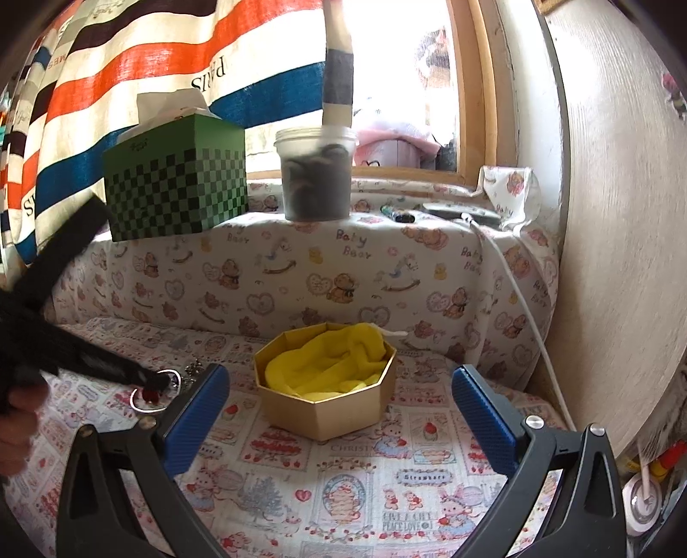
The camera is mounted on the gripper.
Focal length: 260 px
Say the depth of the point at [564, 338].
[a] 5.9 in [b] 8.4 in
b
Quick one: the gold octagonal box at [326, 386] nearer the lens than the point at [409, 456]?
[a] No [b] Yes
a
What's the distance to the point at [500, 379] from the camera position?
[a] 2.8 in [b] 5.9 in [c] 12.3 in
c
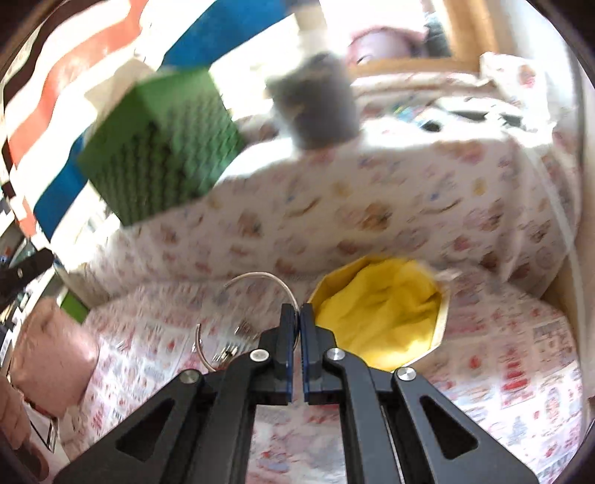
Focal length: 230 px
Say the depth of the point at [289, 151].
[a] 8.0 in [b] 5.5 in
a
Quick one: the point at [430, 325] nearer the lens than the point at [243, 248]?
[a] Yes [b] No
a
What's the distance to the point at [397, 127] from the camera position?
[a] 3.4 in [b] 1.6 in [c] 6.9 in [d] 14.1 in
c
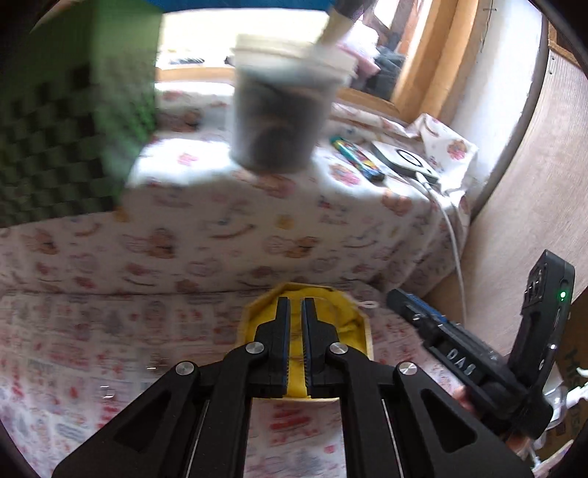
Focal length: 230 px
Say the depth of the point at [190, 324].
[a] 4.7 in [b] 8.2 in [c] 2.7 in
b
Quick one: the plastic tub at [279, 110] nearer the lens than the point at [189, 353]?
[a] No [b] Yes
b
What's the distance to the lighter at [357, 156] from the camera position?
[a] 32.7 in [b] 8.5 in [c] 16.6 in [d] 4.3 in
b
